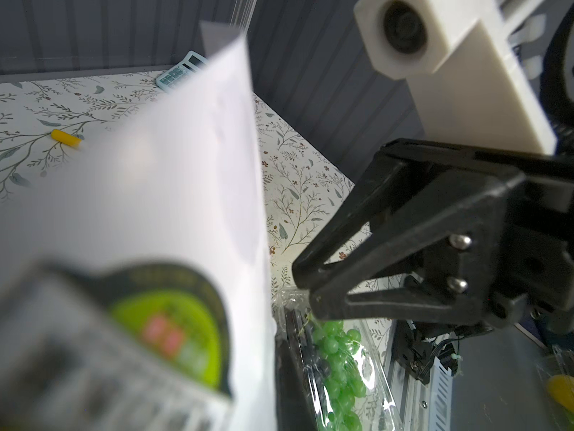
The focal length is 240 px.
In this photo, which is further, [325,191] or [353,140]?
[353,140]

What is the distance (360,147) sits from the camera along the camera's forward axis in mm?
692

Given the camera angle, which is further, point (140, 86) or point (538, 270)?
point (140, 86)

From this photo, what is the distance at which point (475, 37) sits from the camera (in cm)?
8.1

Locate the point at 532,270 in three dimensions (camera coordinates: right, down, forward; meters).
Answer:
(0.093, 0.020, 0.097)

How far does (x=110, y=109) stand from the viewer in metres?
0.410

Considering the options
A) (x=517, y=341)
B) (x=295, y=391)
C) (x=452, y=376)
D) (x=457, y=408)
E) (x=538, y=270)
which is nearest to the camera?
(x=295, y=391)

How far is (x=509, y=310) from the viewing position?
10.5cm

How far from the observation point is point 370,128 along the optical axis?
26.00 inches

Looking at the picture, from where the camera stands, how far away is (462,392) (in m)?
0.449

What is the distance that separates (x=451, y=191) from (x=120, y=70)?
0.629m

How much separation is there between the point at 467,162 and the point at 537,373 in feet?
2.573

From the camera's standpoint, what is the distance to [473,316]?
113mm

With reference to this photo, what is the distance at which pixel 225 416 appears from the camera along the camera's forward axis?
6.5cm

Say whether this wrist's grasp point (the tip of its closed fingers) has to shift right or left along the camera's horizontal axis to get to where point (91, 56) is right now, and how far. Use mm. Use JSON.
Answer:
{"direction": "left", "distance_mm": 382}

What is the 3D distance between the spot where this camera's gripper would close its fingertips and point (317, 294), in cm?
2.7

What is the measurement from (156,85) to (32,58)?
195 mm

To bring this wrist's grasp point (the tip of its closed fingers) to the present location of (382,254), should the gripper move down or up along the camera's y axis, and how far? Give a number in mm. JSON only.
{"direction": "up", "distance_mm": 36}

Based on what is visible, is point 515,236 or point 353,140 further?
point 353,140

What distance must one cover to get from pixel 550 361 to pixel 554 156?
794mm

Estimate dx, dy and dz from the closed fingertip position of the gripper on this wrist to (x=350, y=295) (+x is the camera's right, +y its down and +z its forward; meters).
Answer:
(0.034, -0.017, 0.015)

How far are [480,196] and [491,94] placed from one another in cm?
3.5

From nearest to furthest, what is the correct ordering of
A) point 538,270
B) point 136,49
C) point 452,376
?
point 538,270, point 452,376, point 136,49

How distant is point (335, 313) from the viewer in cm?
10.8

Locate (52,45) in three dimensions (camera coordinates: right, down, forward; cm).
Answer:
(-40.9, -27.6, 39.4)

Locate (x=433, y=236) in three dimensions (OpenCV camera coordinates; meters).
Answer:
(0.056, 0.008, 0.096)

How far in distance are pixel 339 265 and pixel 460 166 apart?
0.063 meters
